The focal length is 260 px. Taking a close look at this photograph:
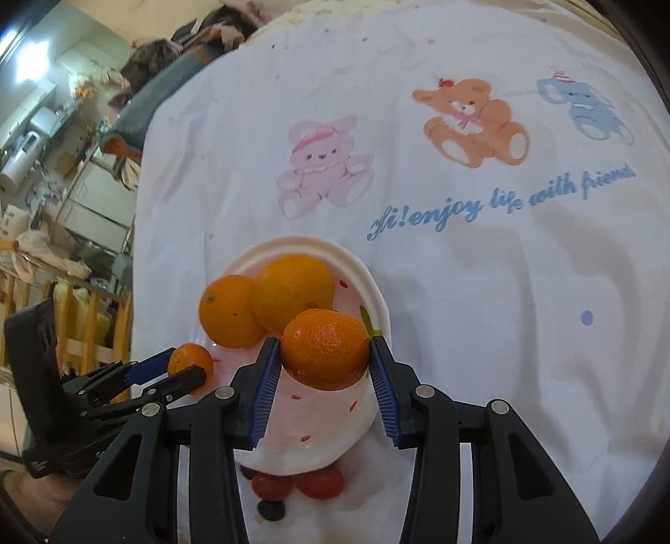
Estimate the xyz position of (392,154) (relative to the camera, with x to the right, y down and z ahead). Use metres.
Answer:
(0.062, -0.113, 0.210)

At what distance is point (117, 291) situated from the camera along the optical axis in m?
1.592

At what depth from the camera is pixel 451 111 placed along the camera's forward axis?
193 mm

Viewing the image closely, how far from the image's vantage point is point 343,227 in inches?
8.57

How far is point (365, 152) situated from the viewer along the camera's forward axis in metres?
0.231

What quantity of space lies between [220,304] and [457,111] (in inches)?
11.07

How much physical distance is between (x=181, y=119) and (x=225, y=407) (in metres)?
0.526

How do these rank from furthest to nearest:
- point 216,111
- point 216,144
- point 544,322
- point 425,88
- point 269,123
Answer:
point 216,111 > point 216,144 > point 269,123 > point 425,88 > point 544,322

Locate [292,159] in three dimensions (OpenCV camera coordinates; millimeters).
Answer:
(-38, -139, 277)

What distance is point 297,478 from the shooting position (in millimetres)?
145

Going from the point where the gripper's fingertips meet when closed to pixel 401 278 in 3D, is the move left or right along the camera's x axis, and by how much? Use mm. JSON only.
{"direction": "right", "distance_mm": 52}

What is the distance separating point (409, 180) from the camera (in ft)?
0.633

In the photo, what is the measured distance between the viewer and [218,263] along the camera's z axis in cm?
27.1

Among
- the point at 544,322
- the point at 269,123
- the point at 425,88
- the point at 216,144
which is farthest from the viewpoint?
the point at 216,144

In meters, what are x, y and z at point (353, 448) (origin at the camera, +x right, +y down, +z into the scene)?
(0.020, 0.121, 0.155)

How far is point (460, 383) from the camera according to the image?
13.5 centimetres

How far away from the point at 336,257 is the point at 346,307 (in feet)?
0.128

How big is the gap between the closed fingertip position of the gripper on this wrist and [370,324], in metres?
0.051

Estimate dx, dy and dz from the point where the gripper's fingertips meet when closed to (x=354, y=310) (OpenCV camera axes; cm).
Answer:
(2.1, -1.3, 5.8)

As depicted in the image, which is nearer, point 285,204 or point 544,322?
point 544,322

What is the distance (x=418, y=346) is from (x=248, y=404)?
4.65 inches

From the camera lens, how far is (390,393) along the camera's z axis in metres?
0.077

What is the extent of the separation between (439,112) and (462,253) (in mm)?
153

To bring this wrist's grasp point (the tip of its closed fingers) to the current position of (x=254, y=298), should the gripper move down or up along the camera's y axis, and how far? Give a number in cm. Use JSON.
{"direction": "up", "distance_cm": 2.2}

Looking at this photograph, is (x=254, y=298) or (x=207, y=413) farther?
(x=254, y=298)

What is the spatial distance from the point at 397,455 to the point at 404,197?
19.1cm

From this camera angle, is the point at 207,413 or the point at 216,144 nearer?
the point at 207,413
